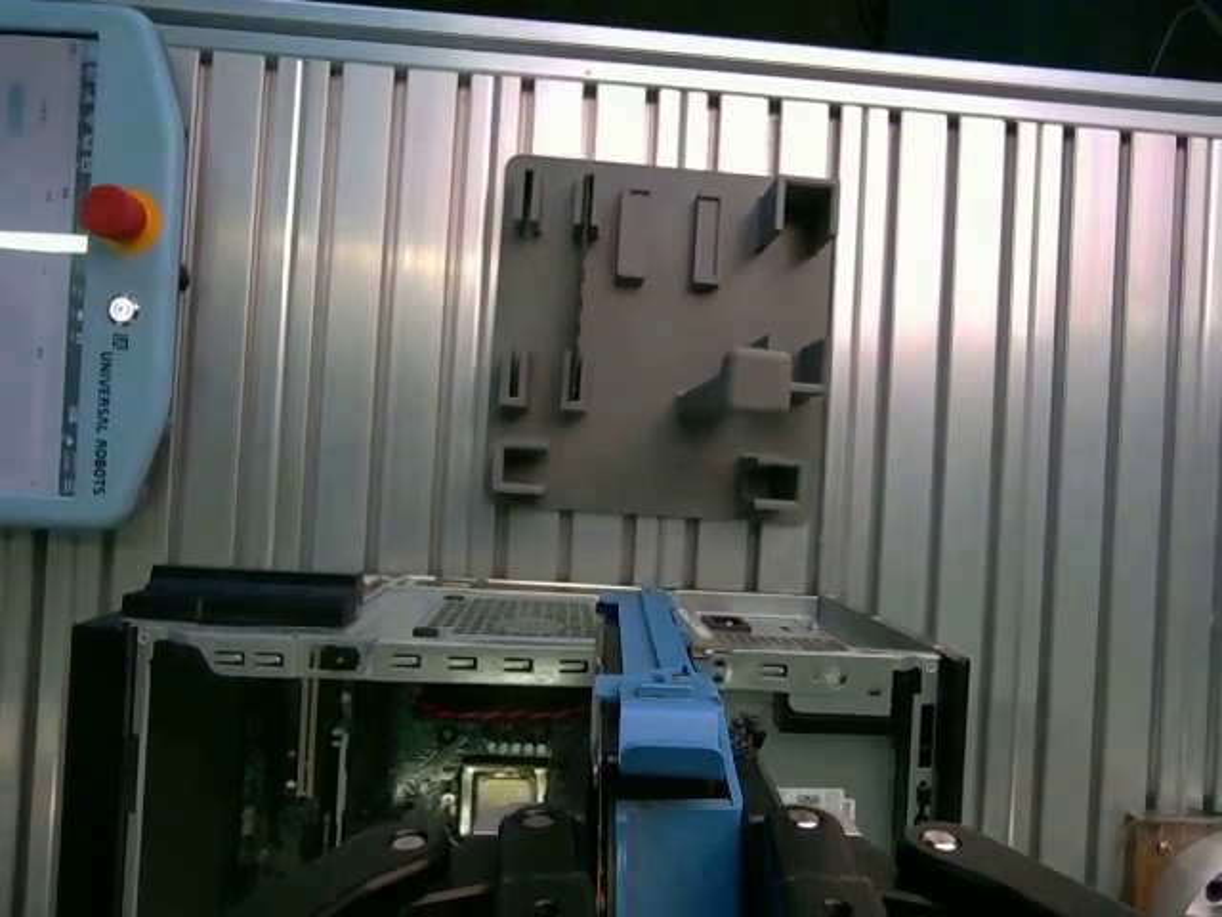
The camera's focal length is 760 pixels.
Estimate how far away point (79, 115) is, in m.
0.419
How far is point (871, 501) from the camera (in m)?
0.485
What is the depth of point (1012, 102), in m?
0.493
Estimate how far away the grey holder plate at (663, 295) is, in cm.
47.1
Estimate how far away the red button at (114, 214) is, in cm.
39.5
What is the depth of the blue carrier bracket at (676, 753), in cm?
13.1
